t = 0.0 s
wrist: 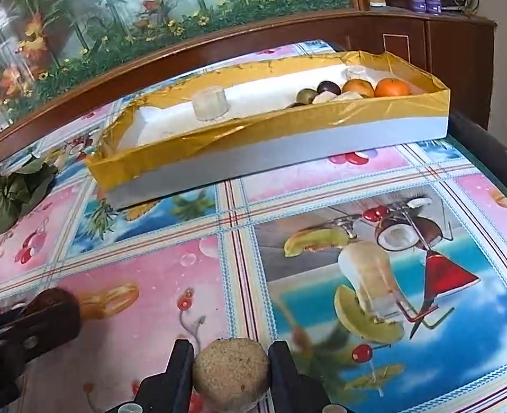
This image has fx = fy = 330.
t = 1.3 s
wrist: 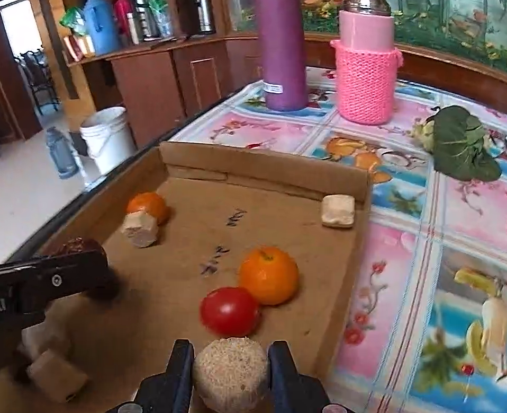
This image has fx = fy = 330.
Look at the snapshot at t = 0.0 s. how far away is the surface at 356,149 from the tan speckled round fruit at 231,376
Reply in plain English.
Somewhere around 19.5 centimetres.
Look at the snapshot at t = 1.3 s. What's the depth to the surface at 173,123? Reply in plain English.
Roughly 155.4 centimetres from the viewpoint.
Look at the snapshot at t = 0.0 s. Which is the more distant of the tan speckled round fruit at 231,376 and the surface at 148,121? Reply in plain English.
The surface at 148,121 sits farther back.
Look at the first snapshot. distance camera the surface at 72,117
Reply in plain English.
110.2 centimetres or so.
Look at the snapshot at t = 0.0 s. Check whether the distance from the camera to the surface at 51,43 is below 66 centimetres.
no
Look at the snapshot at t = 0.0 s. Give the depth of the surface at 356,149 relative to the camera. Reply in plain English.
Estimated at 24.0 centimetres.
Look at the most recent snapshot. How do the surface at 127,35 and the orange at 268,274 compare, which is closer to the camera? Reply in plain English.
The closer one is the orange at 268,274.
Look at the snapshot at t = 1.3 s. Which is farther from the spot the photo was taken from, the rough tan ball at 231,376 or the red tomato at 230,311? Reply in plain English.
That's the red tomato.
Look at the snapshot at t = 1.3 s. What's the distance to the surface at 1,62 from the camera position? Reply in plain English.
It's 238.1 centimetres away.
